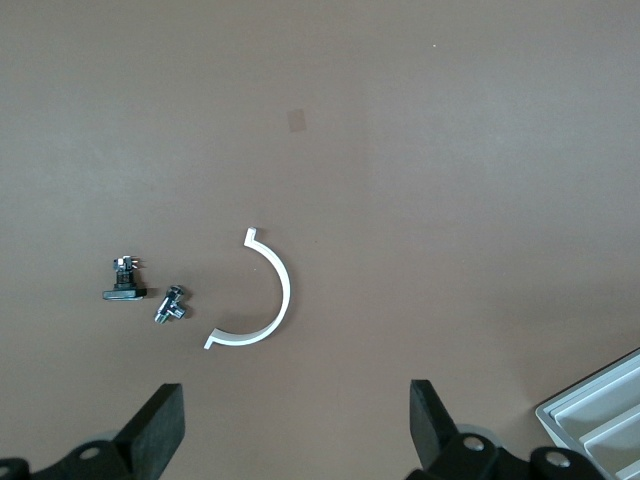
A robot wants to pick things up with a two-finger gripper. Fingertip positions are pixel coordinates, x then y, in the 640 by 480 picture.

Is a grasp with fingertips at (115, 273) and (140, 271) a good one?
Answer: Yes

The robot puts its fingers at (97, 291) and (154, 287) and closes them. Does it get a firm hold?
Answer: Yes

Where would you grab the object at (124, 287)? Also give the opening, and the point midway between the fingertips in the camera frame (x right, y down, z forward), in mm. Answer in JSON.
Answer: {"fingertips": [[104, 283], [147, 273]], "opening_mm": 69, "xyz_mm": [-294, 52, 576]}

